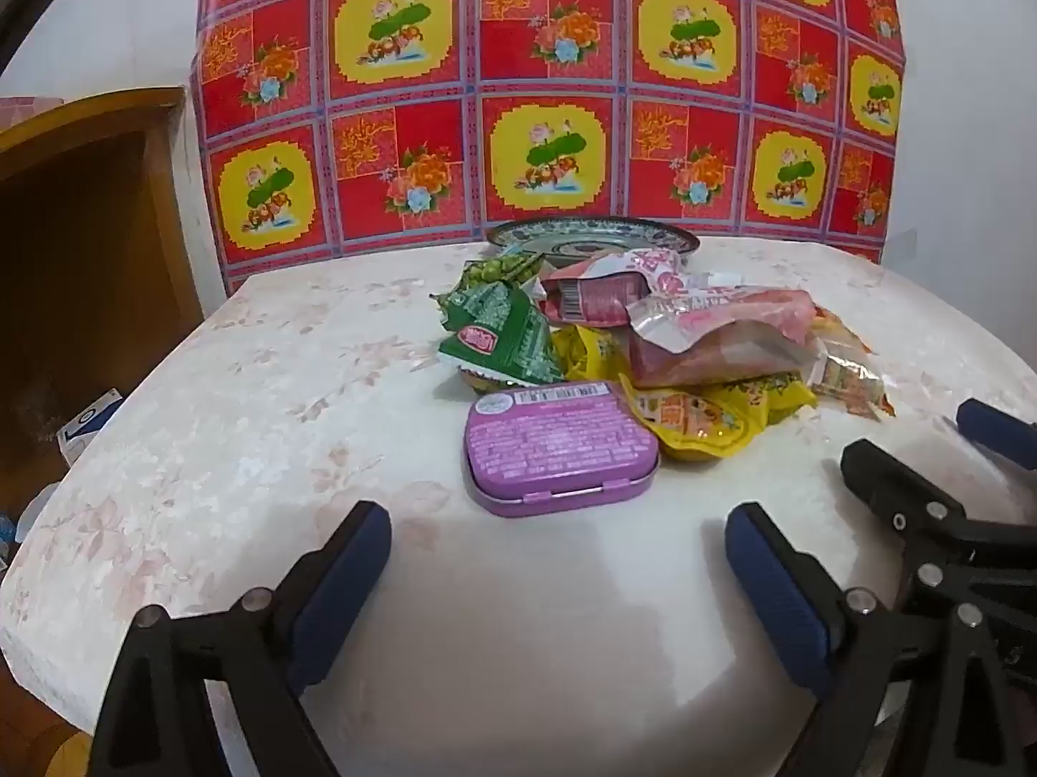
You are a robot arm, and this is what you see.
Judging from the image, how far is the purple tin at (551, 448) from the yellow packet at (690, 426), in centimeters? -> The distance is about 4.4 centimeters.
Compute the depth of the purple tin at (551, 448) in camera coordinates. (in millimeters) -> It's roughly 125 millimeters from the lens.
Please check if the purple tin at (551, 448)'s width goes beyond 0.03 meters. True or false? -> True.
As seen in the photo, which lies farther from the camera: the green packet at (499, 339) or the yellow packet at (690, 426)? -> The green packet is the more distant one.
